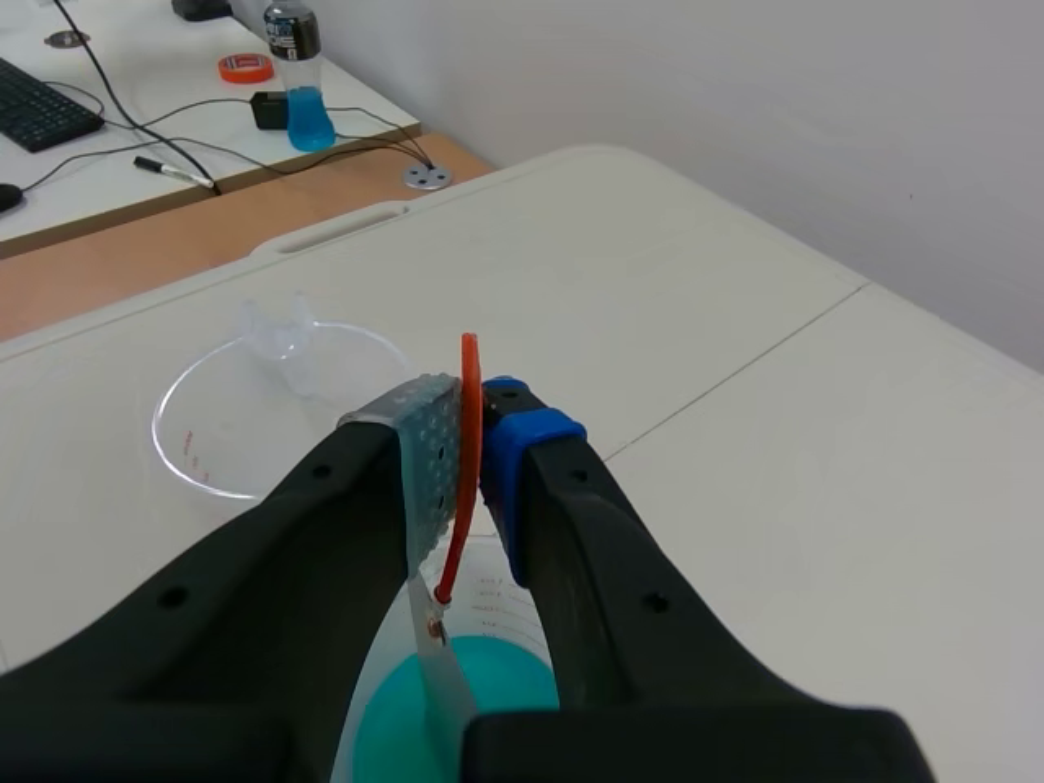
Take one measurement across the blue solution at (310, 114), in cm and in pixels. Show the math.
Real size ≈ 9.0 cm
Endpoints: (310, 87), (310, 150)
Size in pixels = 150 - 87 = 63 px
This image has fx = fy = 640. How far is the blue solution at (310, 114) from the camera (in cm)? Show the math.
Distance from the camera = focal length · real size / size in pixels = 640 · 9.0 / 63 = 91.4 cm
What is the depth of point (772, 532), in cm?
31.2
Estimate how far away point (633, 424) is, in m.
0.355
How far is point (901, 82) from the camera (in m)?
0.510
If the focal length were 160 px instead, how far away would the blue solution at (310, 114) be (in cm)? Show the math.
Distance from the camera = focal length · real size / size in pixels = 160 · 9.0 / 63 = 22.9 cm
